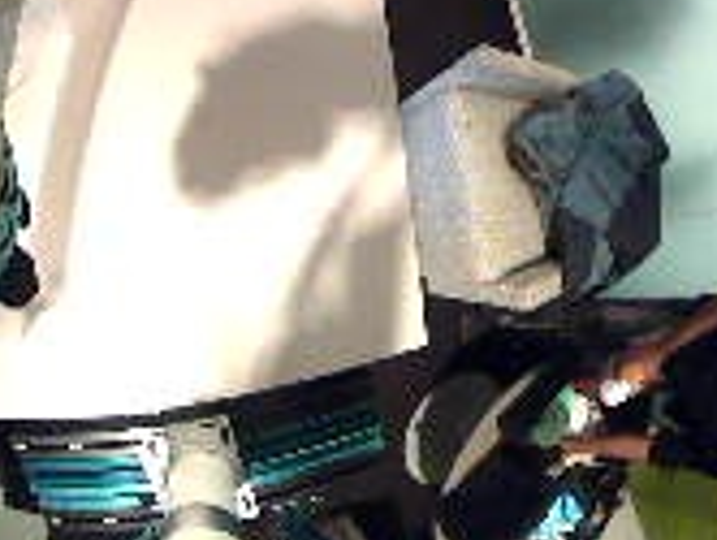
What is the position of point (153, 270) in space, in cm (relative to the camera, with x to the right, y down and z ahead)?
(-24.8, 0.5, 35.3)

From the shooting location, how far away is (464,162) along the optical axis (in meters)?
0.956

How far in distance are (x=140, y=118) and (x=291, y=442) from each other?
509 millimetres

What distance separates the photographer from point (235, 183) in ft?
1.274

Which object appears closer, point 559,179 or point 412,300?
point 412,300

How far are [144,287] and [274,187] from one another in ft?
0.677

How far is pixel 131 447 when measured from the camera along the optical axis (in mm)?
377

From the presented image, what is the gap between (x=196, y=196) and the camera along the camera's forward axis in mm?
369

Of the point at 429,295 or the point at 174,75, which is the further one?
the point at 429,295

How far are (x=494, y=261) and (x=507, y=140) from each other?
17.45 inches

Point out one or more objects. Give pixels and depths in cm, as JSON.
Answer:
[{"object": "white armchair", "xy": [485, 192], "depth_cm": 98.2}, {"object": "blue-grey cloth", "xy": [593, 162], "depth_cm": 98.8}, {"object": "white table", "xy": [222, 179], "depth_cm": 38.1}]

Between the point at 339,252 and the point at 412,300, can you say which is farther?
the point at 412,300

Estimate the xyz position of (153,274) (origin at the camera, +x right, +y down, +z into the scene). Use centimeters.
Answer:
(-24.8, 1.0, 35.3)

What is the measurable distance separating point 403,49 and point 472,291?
3.964ft

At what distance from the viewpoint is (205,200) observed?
0.374 meters

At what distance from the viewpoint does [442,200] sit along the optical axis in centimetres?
111.5

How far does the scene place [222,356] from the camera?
39.3cm

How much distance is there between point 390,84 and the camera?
47.2cm
